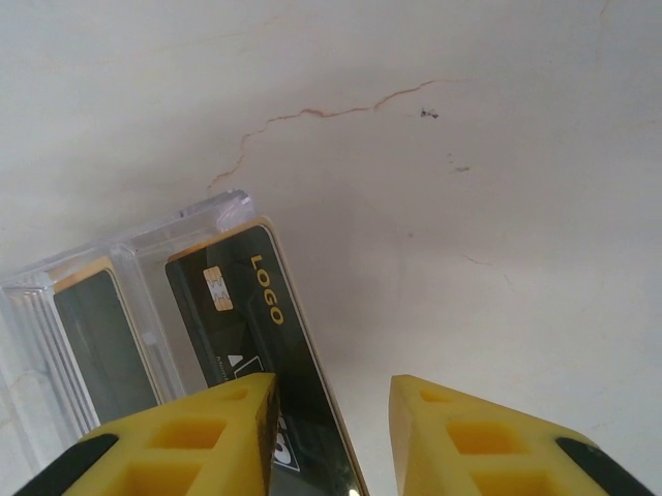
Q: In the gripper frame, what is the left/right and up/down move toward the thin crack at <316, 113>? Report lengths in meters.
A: left by 0.007 m, up by 0.050 m
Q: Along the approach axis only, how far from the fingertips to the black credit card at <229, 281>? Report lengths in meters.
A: about 0.020 m
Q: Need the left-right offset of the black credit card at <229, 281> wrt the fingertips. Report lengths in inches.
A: left by 1.1 in
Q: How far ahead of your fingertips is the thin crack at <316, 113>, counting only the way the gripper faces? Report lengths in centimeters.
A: about 8.6 cm
